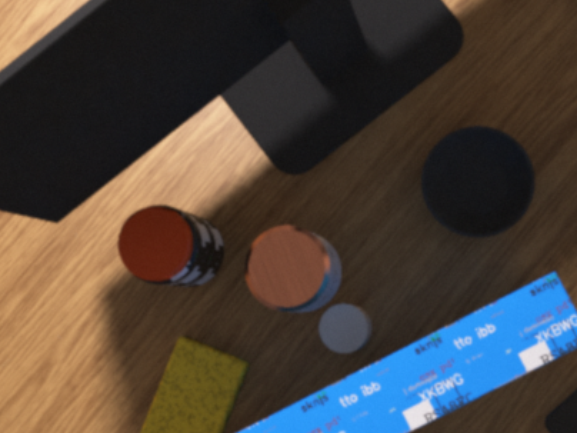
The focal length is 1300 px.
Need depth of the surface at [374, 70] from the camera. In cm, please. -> approx. 121.5 cm
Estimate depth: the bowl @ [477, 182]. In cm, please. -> approx. 120.1 cm
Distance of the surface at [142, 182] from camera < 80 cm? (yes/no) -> no
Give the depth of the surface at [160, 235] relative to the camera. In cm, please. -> approx. 109.0 cm
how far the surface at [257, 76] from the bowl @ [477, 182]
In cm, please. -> approx. 22.9 cm
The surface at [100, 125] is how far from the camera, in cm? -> approx. 97.0 cm
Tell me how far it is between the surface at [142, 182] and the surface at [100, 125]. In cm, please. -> approx. 28.0 cm
